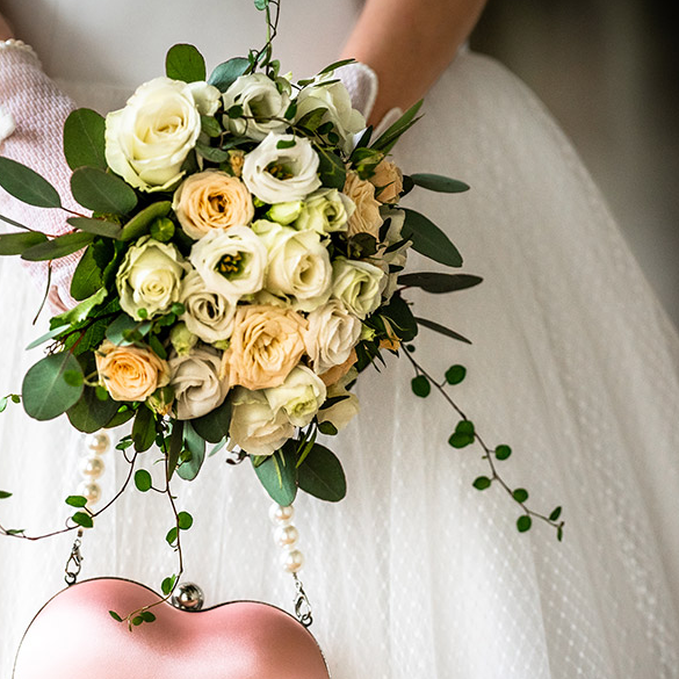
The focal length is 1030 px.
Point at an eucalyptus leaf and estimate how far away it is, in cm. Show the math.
Pixel: (439, 281)
Opposite edges: (397, 281), (481, 282)
Span in the image = sqrt((481 - 397)**2 + (282 - 281)**2) = 84 px
Real span ~ 5.0 cm
Distance = focal length * real span / span in the image = 1030 * 5.0 / 84 = 61.3 cm
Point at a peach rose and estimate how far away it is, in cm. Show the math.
Pixel: (264, 346)
Opposite edges: (233, 384), (291, 311)
Span in the image = sqrt((291 - 233)**2 + (384 - 311)**2) = 93 px
Real span ~ 4.5 cm
Distance = focal length * real span / span in the image = 1030 * 4.5 / 93 = 49.8 cm
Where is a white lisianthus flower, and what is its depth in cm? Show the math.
Pixel: (153, 135)
Opposite edges: (130, 185), (178, 79)
Span in the image = sqrt((178 - 130)**2 + (185 - 79)**2) = 116 px
Real span ~ 5.6 cm
Distance = focal length * real span / span in the image = 1030 * 5.6 / 116 = 49.7 cm
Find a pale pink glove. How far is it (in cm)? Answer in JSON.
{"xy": [22, 138], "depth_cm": 61.9}
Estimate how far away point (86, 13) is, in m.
0.69
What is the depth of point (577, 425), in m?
0.69
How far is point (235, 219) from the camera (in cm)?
49.9
